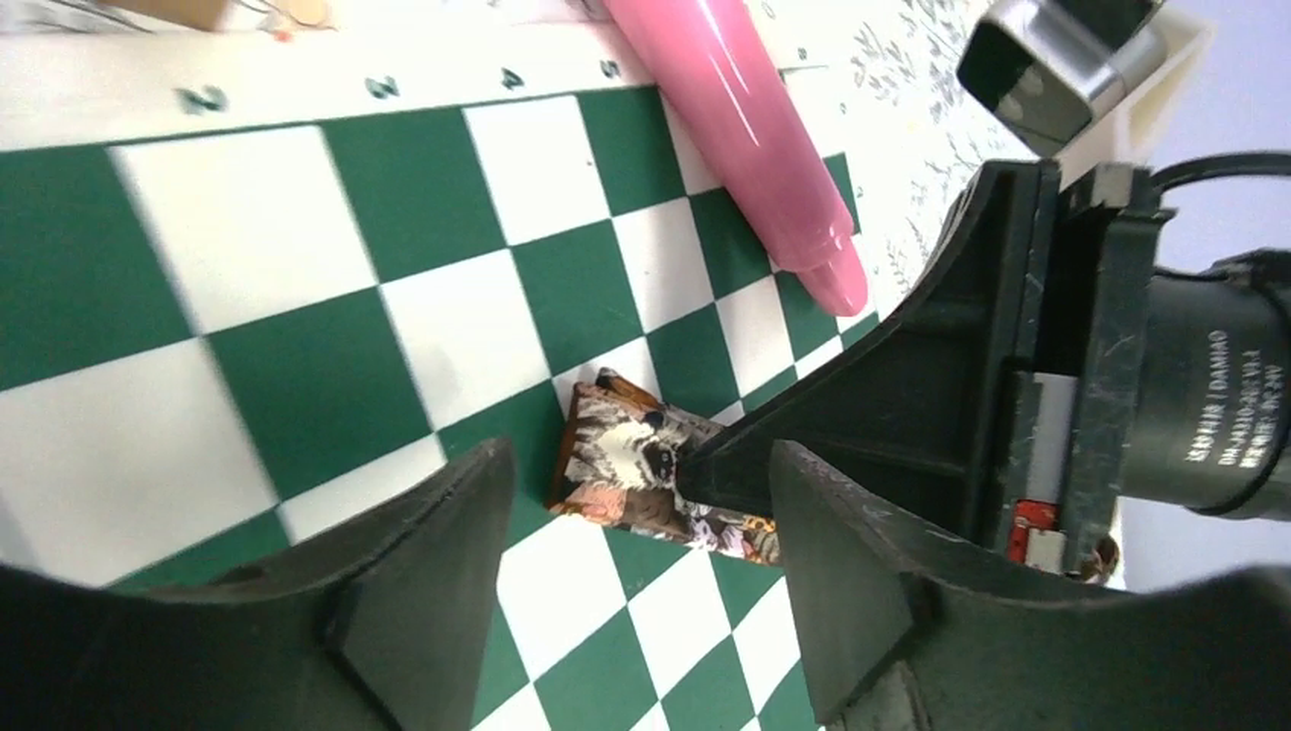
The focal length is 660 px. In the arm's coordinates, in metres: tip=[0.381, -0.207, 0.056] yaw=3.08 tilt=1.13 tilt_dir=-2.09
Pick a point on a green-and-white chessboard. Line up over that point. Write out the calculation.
Green-and-white chessboard: at (343, 239)
Where the gripper would land: (563, 450)
Error right in the image ≈ -0.054 m
Error up in the image ≈ 0.047 m
Image right, in the arm's axes = (cos(yaw), sin(yaw)) = (cos(3.08), sin(3.08)) = (-0.998, 0.062)
Image up, in the arm's axes = (-sin(yaw), cos(yaw)) = (-0.062, -0.998)
Move = error right · image right + error up · image up = -0.054 · (-0.998, 0.062) + 0.047 · (-0.062, -0.998) = (0.051, -0.050) m
New position = tip + move = (0.381, -0.207) + (0.051, -0.050) = (0.432, -0.257) m
Length of the move = √(0.051² + (-0.050)²) = 0.071 m
Lined up before the move (within 0.02 m)? 0.071 ≥ 0.02, so no
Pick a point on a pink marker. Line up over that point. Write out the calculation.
Pink marker: at (691, 37)
Where the gripper would land: (563, 450)
Error right in the image ≈ 0.030 m
Error up in the image ≈ 0.117 m
Image right, in the arm's axes = (cos(yaw), sin(yaw)) = (cos(3.08), sin(3.08)) = (-0.998, 0.062)
Image up, in the arm's axes = (-sin(yaw), cos(yaw)) = (-0.062, -0.998)
Move = error right · image right + error up · image up = 0.030 · (-0.998, 0.062) + 0.117 · (-0.062, -0.998) = (-0.037, -0.115) m
New position = tip + move = (0.381, -0.207) + (-0.037, -0.115) = (0.344, -0.322) m
Length of the move = √((-0.037)² + (-0.115)²) = 0.121 m
Lined up before the move (within 0.02 m)? 0.121 ≥ 0.02, so no
